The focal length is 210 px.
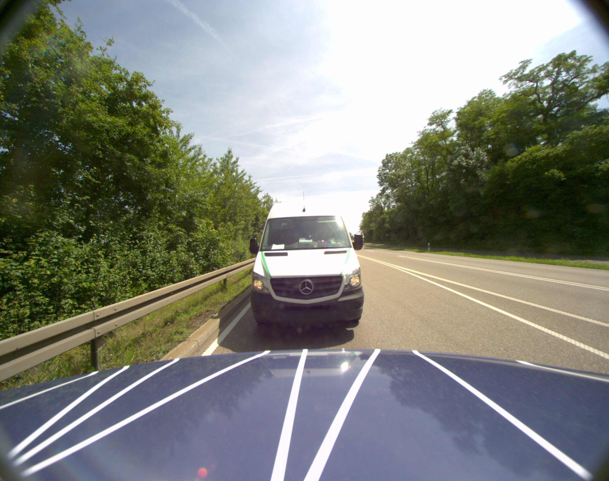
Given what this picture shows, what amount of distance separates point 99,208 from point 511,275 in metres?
14.1

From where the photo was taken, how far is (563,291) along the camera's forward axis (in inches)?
240

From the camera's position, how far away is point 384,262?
568 inches

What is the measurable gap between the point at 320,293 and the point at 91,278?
530cm

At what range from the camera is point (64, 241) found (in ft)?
15.1

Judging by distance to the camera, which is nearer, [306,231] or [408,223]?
[306,231]

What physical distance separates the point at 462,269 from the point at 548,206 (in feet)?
47.9

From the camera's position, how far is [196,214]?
11618mm

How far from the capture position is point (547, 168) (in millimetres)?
17533

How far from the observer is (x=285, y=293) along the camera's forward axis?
3.23 metres

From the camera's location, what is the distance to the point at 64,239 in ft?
15.0

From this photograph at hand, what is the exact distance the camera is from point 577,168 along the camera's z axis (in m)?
15.7

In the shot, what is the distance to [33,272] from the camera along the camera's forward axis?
3.65 metres

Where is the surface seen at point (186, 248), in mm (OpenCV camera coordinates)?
(-5148, 235, 9205)

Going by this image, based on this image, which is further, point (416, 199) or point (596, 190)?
point (416, 199)

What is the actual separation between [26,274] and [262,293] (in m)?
4.02

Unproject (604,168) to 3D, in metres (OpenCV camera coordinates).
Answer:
(19.74, -4.88, 14.12)

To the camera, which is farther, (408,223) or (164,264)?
(408,223)

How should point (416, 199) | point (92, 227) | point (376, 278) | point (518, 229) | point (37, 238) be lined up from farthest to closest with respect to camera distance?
point (416, 199) > point (518, 229) > point (376, 278) > point (92, 227) > point (37, 238)

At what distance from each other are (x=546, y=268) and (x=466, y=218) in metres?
21.0

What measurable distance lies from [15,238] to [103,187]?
2679 millimetres

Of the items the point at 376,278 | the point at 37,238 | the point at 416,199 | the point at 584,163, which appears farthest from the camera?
the point at 416,199

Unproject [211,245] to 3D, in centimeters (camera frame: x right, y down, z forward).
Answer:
(-421, 10, 957)
